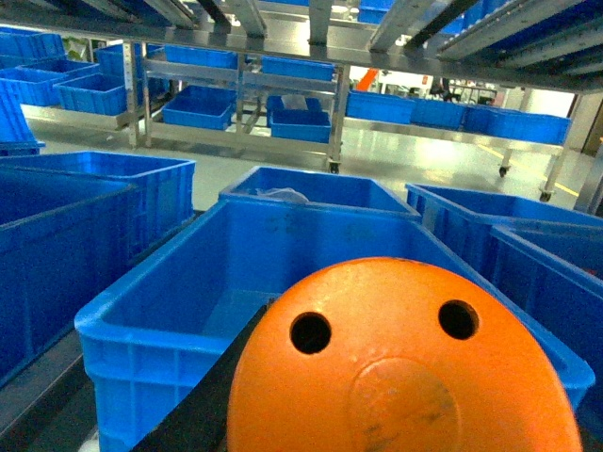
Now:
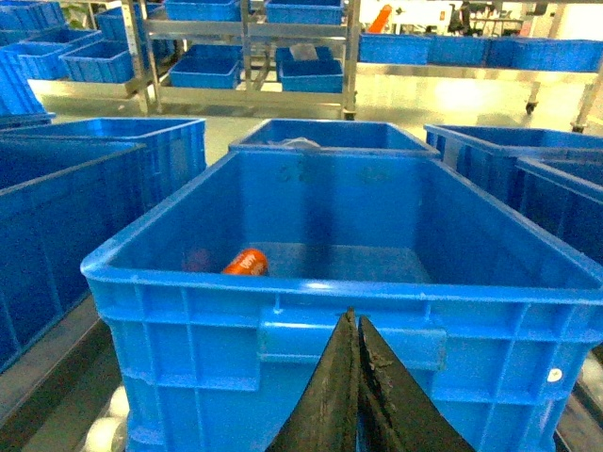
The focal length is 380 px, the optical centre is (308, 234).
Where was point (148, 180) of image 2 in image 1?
[134, 219]
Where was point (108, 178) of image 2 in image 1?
[97, 217]
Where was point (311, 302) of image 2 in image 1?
hidden
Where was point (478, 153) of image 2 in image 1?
[455, 217]
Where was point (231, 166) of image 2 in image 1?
[221, 214]
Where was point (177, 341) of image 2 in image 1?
[162, 401]
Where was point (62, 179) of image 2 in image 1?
[52, 218]
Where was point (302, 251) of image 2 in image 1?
hidden
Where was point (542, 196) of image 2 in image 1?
[513, 264]
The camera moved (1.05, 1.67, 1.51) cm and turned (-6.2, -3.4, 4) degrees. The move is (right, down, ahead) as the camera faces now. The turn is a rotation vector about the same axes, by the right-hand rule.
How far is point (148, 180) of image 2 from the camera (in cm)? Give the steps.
Match in image 1: (134, 219)
Lens distortion: small
With the camera's turn undone = (134, 219) rotated by (6.2, 3.4, -4) degrees = (157, 190)
Disparity in y = 190 − 180 = 10 px
Pixels from centre = 190 − 234 = -44 px
Depth = (focal length × move down − pixels from centre × move ahead) / disparity = (380 × 1.67 − (-44) × 1.51) / 10 = (634.6 − (-66.44)) / 10 = 701.04 / 10 = 70.1 cm
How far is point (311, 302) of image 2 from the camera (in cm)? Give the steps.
Match in image 1: hidden, so can't triangulate
Estimated depth ≈ 20.6 cm
